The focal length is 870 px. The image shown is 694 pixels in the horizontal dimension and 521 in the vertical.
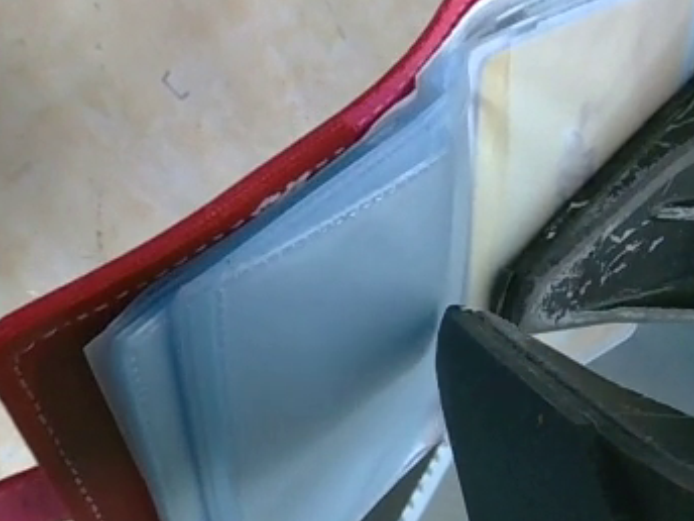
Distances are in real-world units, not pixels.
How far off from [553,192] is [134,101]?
24.1cm

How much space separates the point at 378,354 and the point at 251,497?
1.25 inches

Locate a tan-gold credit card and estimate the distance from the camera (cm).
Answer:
(575,110), 16.3 cm

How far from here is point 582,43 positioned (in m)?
0.16

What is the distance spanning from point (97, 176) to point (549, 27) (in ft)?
0.80

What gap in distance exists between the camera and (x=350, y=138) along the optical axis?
12.2cm

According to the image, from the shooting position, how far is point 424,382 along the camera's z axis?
16.9cm

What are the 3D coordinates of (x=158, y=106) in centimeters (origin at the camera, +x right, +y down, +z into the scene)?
(-8.4, -6.8, 37.6)

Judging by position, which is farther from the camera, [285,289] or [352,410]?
[352,410]

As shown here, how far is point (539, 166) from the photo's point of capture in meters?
0.16

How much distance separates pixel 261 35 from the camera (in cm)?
42.9

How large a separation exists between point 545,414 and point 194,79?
12.44 inches

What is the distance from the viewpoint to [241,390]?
0.13m

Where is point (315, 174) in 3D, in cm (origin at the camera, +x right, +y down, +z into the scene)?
(-0.5, -1.2, 11.9)

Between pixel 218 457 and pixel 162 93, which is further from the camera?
pixel 162 93

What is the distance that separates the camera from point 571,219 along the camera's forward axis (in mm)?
173

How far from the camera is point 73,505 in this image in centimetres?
13.0

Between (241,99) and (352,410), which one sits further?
(241,99)
